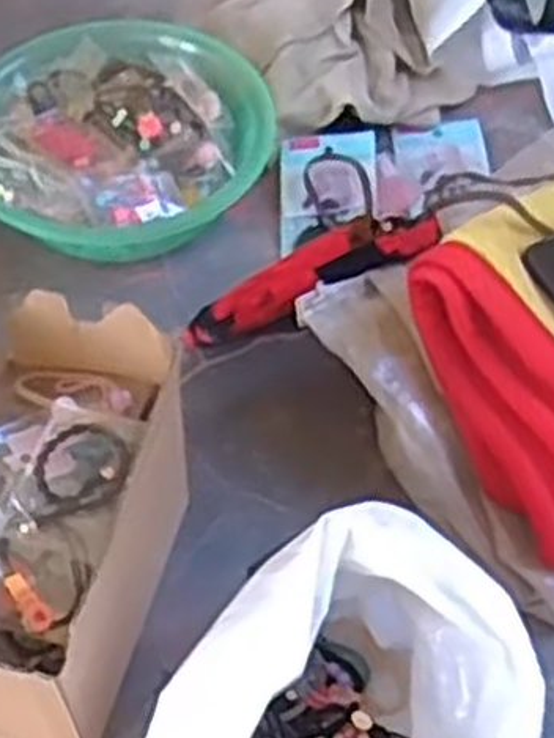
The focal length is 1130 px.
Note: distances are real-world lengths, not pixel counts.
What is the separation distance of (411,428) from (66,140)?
13.80 inches

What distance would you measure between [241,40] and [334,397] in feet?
1.177

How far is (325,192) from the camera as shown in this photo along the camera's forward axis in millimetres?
941

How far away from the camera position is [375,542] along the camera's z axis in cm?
60.0

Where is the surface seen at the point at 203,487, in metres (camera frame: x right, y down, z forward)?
(-0.050, 0.082, 0.778)

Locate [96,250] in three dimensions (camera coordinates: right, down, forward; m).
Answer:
(-0.134, -0.084, 0.859)

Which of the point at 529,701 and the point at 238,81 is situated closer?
the point at 529,701

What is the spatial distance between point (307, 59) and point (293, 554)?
0.529 m

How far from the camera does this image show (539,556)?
0.722m

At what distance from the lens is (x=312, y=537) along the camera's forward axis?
0.594 metres

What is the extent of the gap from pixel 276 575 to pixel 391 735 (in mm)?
152

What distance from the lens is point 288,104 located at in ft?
3.205

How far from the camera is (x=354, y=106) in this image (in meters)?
0.967

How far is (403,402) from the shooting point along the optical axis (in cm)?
75.5

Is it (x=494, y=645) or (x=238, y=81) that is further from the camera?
(x=238, y=81)

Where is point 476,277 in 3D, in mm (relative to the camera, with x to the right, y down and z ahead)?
(127, -55, 758)

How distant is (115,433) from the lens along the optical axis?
2.057 ft

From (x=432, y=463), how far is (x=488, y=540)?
62 mm

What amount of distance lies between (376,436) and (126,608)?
22.8 cm

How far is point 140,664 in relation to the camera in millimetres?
701
